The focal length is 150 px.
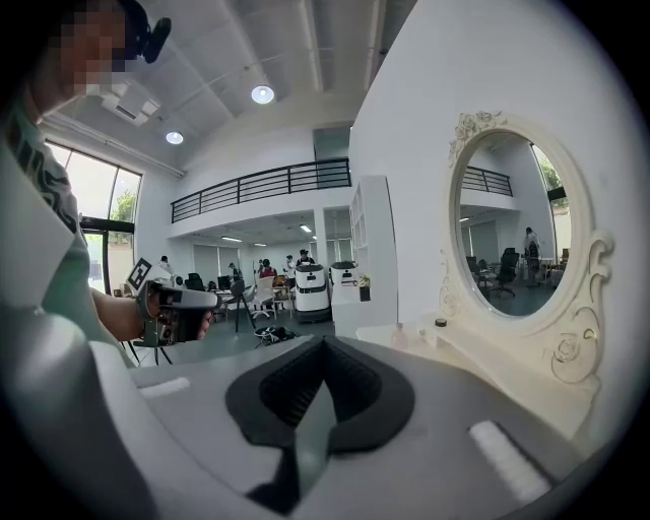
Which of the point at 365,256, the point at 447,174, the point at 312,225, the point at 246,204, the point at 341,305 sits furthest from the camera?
the point at 312,225

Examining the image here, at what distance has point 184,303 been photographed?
0.613 feet

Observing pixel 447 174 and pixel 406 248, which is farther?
pixel 406 248

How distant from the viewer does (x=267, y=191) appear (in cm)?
353.4

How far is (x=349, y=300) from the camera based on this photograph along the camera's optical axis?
1358mm

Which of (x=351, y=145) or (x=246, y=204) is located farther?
(x=246, y=204)

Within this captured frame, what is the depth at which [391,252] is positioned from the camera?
48.80 inches

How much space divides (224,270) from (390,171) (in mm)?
6889

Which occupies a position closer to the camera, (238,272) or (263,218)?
(263,218)

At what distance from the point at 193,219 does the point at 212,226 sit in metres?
0.898

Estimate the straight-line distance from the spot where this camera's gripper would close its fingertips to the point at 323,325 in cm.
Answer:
249.7

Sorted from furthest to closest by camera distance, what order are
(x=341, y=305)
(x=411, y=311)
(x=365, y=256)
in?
(x=365, y=256) → (x=341, y=305) → (x=411, y=311)

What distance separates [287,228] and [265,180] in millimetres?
1560

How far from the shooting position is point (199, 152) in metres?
3.691

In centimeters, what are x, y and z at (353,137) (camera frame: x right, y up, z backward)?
(50.7, 220.1, -228.9)

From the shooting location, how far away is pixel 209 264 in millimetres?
5449

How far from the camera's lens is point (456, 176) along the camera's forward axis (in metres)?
0.426

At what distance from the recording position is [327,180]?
3373 millimetres

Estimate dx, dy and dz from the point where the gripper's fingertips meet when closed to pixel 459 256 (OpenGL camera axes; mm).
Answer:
(525, 70, -378)

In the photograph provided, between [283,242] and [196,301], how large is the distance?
5671 millimetres

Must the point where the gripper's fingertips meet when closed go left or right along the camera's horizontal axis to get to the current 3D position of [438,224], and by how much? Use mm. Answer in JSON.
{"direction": "right", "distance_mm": 532}

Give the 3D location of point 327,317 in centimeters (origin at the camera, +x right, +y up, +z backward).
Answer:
(3.5, -97.1, -255.1)

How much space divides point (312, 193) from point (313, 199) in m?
0.153

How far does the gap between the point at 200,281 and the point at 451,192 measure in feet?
13.819

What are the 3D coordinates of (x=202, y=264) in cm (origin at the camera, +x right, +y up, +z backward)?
(-486.8, -14.4, -515.2)

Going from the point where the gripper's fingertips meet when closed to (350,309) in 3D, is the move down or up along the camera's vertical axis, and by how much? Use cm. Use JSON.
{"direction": "down", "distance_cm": 36.0}

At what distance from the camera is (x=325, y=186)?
340.6cm
